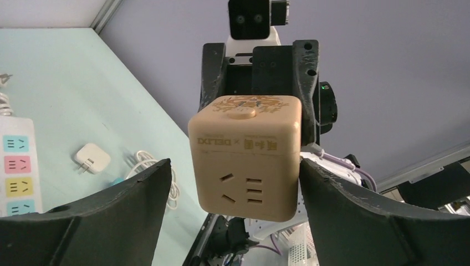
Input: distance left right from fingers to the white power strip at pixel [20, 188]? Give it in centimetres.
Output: left 37 cm
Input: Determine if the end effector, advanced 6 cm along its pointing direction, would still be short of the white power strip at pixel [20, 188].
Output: yes
